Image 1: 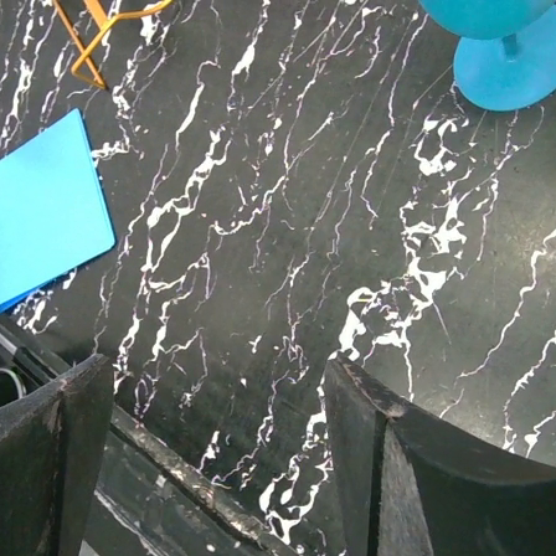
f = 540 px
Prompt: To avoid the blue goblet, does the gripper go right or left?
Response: left

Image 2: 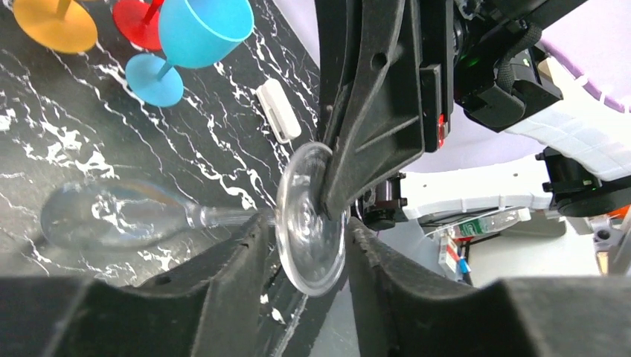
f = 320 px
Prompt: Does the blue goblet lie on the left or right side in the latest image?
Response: left

